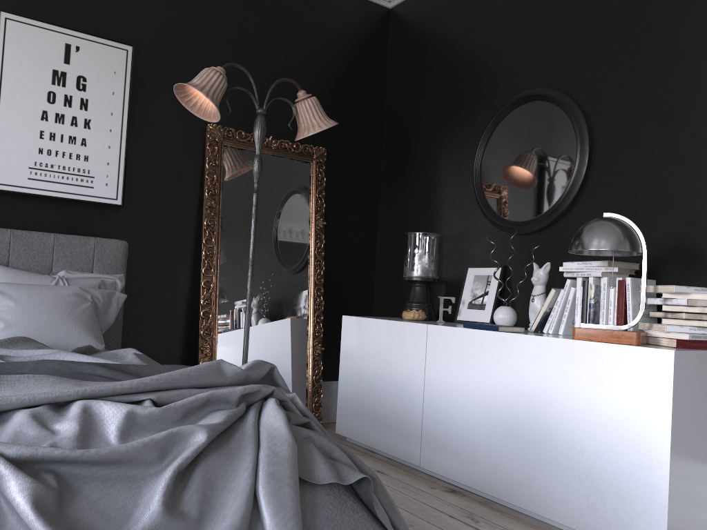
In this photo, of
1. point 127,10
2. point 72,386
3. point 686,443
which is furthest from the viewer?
point 127,10

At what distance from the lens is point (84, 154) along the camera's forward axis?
3873mm

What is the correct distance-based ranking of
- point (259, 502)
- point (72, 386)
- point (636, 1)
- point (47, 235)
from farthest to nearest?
1. point (47, 235)
2. point (636, 1)
3. point (72, 386)
4. point (259, 502)

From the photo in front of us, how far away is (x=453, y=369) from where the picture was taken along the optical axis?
3.42m

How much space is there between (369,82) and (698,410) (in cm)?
367

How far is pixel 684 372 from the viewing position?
2451mm

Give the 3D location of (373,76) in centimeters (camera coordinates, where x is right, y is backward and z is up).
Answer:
(17, -519, 170)

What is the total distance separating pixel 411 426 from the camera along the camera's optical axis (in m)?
3.68

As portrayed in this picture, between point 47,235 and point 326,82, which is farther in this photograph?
point 326,82

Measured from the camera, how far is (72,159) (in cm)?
383

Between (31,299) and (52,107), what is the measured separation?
1.34 m

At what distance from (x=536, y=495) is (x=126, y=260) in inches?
110

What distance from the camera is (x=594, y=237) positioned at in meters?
2.71

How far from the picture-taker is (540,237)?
12.5 ft

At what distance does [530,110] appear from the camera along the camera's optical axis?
3.89 m

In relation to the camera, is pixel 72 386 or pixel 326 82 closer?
pixel 72 386

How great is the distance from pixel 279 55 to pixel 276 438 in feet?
12.2

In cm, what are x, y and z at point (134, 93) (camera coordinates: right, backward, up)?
(-147, -409, 123)

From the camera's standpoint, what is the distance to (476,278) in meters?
4.18

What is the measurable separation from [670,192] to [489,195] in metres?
1.23

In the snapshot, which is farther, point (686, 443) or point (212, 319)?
point (212, 319)

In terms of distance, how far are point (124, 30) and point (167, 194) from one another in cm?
110

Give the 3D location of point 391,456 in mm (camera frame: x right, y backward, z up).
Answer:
(245, -3906, -1145)
